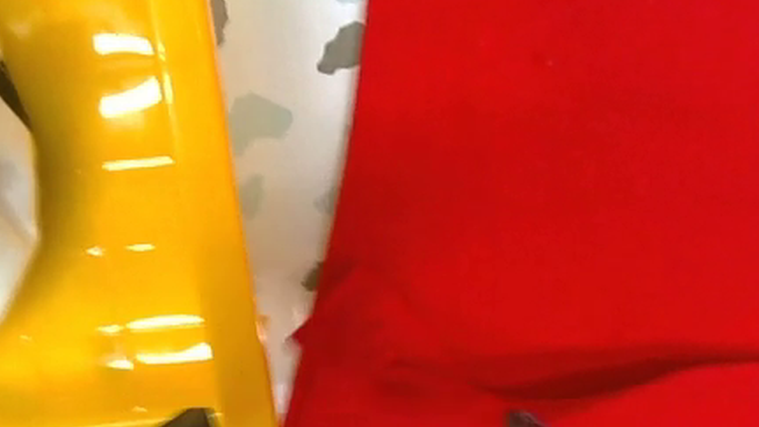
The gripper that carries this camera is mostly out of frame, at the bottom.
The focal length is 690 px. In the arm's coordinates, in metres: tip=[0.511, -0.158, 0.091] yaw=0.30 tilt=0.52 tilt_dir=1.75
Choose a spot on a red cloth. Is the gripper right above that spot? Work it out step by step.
Red cloth: at (642, 211)
Spot straight below the gripper: (349, 311)
Gap right in the image ≈ 0.089 m
Gap up in the image ≈ 0.031 m
Image right, in the arm's axes = (cos(yaw), sin(yaw)) = (cos(0.30), sin(0.30)) = (0.955, 0.296)
Image up, in the arm's axes = (-sin(yaw), cos(yaw)) = (-0.296, 0.955)
Move = gap right × image right + gap up × image up = 0.089 × (0.955, 0.296) + 0.031 × (-0.296, 0.955) = (0.076, 0.056) m
Target = tip + move = (0.511, -0.158) + (0.076, 0.056) = (0.587, -0.102) m
Distance to move = √(0.076² + 0.056²) = 0.094 m
Lined up (within 0.02 m)? 0.094 ≥ 0.02, so no
